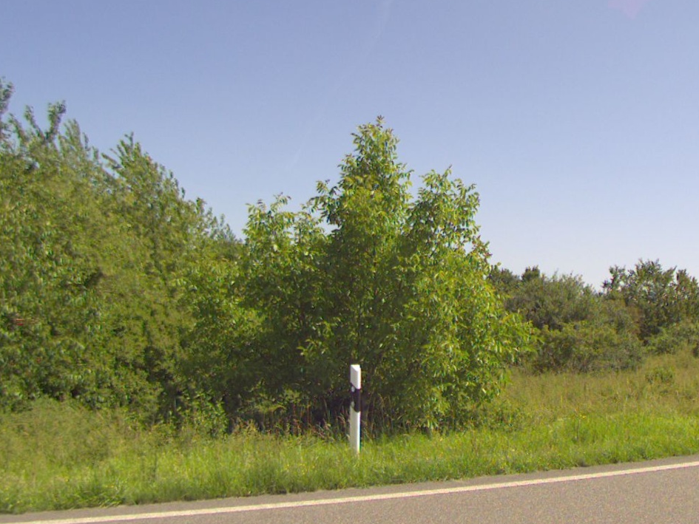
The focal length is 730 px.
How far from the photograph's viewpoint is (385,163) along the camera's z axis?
11.7m

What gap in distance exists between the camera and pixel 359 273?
1214 centimetres

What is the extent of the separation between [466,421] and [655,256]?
4841 cm

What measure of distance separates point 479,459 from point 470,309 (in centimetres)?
345

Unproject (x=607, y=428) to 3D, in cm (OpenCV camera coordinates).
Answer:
(387, 238, 1052)

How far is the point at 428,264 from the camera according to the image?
1139 cm

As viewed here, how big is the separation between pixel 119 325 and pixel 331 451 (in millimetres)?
11490

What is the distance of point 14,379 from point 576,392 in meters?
10.3

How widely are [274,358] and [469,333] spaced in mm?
4082

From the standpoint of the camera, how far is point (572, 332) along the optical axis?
87.0ft

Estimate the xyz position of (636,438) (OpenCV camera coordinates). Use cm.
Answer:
(367, 215, 892)

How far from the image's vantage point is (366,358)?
1197 cm

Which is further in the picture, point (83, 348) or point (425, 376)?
point (83, 348)

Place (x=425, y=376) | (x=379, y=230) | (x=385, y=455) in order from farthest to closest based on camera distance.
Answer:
(x=379, y=230), (x=425, y=376), (x=385, y=455)

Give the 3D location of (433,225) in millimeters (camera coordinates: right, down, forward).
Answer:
(1282, -513, 10935)

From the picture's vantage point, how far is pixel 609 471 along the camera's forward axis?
763 cm

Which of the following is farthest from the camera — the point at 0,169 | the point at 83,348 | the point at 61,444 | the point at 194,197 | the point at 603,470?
the point at 194,197

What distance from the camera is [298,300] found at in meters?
12.6

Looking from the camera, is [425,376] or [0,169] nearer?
[425,376]

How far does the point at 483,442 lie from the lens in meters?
9.37

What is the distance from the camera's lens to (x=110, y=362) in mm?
16835

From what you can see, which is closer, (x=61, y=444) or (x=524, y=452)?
(x=524, y=452)

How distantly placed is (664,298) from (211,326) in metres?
47.5
